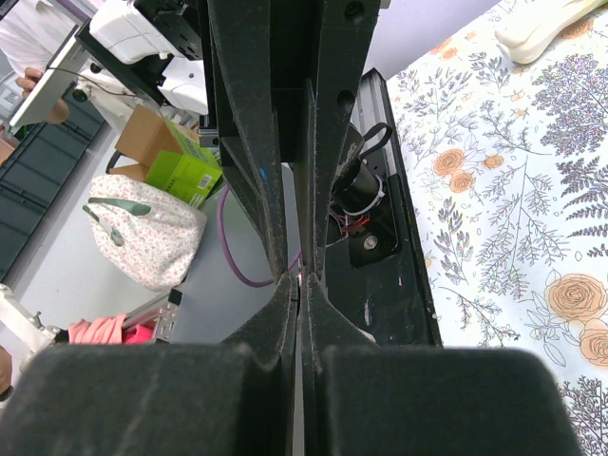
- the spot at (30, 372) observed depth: 3.4 cm.
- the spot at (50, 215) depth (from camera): 208.8 cm.
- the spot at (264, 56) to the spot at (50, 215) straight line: 241.0 cm.
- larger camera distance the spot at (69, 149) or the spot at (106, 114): The spot at (69, 149).
